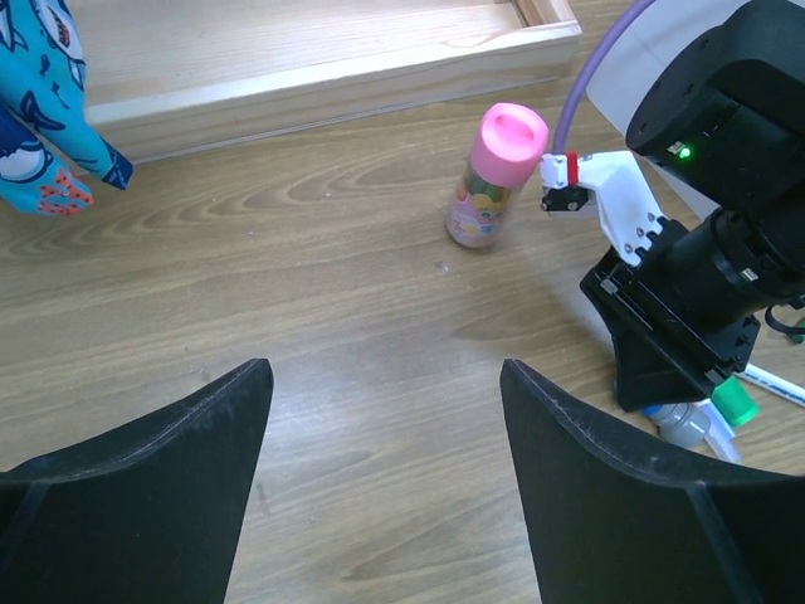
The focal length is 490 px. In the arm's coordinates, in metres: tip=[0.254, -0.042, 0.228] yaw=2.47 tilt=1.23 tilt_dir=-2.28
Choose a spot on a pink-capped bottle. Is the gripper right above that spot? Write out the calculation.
Pink-capped bottle: pixel (512, 135)
Spot straight below the gripper: (367, 437)
Error right in the picture ≈ 0.078 m
Error up in the picture ≈ 0.160 m
Picture right, in the arm's axes = (cos(yaw), sin(yaw)) = (cos(2.47), sin(2.47)) = (-0.783, 0.622)
Picture up, in the arm's axes = (-sin(yaw), cos(yaw)) = (-0.622, -0.783)
Move = error right * picture right + error up * picture up = 0.078 * (-0.783, 0.622) + 0.160 * (-0.622, -0.783) = (-0.161, -0.077) m
Target = tip + move = (0.254, -0.042) + (-0.161, -0.077) = (0.093, -0.119) m
Length of the move = sqrt((-0.161)^2 + (-0.077)^2) = 0.178 m
Lined up (within 0.02 m)? 0.178 >= 0.02, so no
